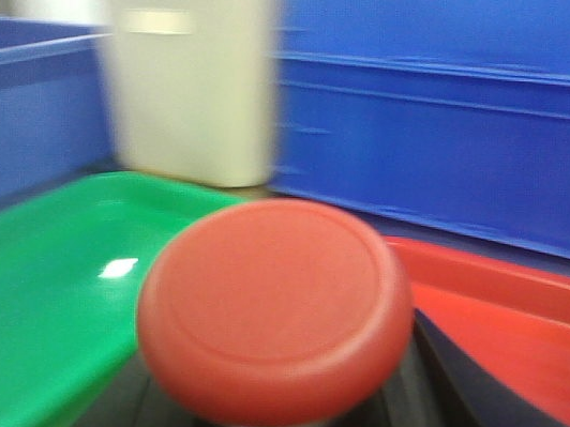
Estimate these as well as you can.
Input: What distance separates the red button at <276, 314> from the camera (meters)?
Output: I'd say 0.073 meters.
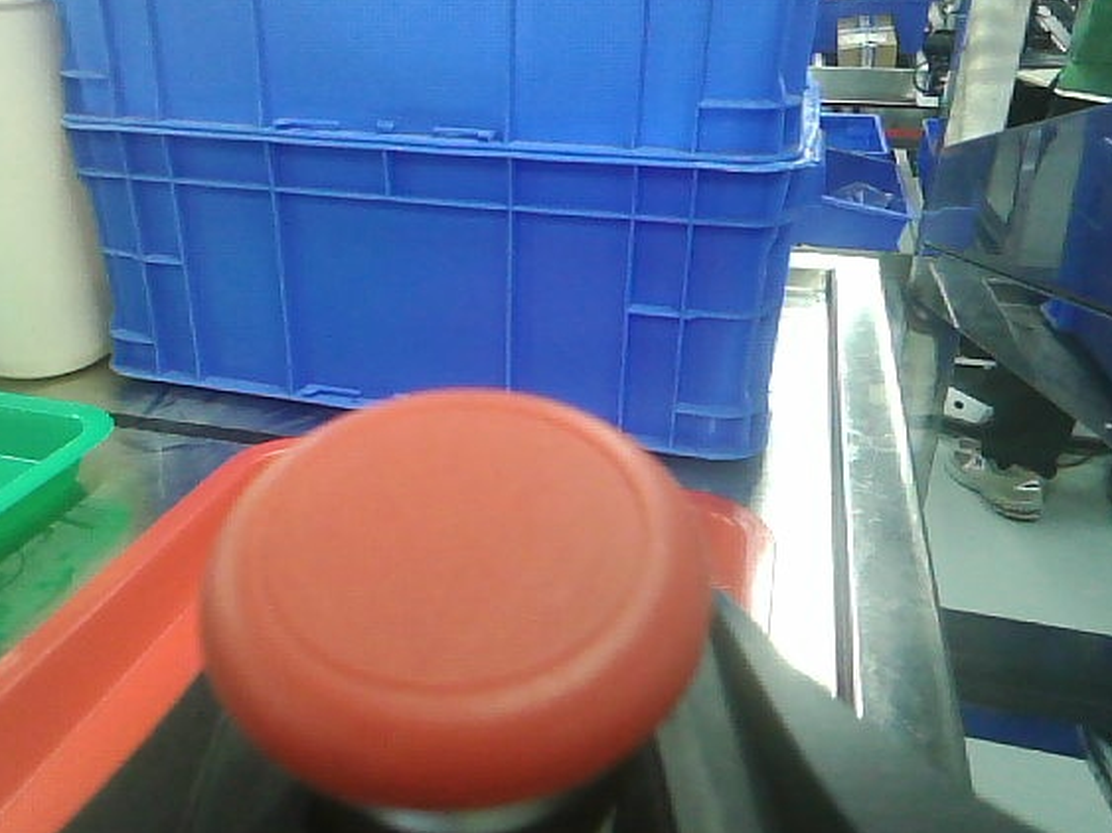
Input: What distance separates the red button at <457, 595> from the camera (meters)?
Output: I'd say 0.072 meters.
